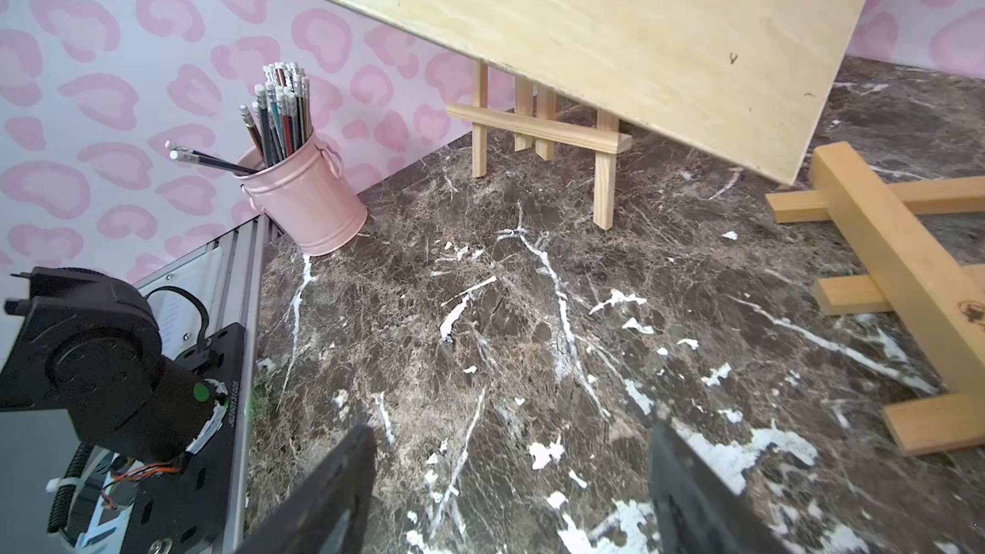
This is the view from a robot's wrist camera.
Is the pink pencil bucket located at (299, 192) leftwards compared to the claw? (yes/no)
yes
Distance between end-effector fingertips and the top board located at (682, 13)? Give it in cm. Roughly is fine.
24 cm
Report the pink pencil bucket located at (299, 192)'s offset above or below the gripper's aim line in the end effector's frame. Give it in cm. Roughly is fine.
down 5 cm
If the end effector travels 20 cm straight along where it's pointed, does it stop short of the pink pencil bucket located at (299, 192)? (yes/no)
yes
